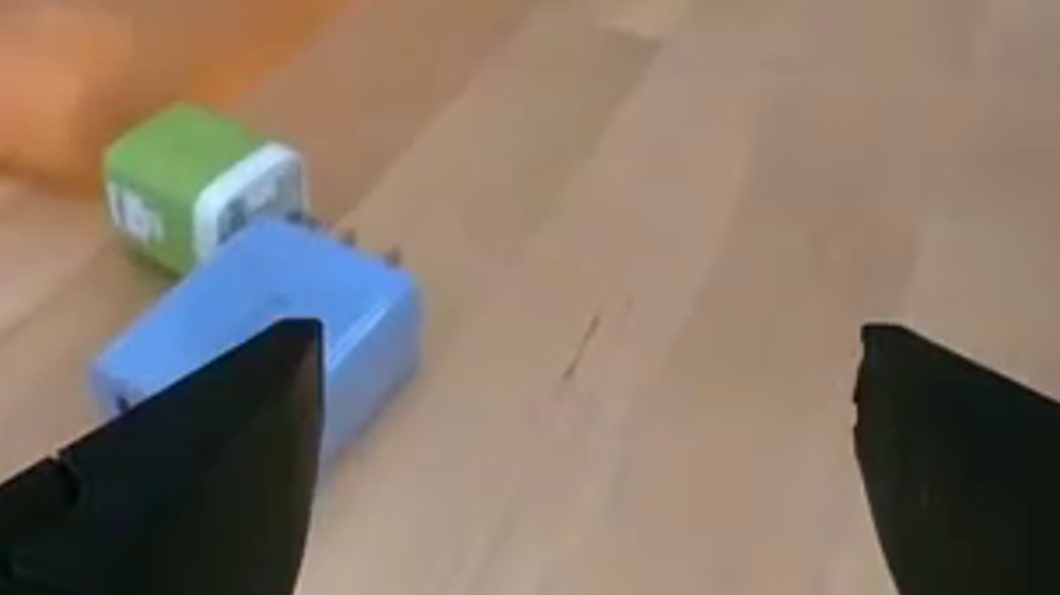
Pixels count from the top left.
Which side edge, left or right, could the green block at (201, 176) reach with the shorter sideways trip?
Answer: left
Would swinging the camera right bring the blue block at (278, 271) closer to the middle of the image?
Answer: no
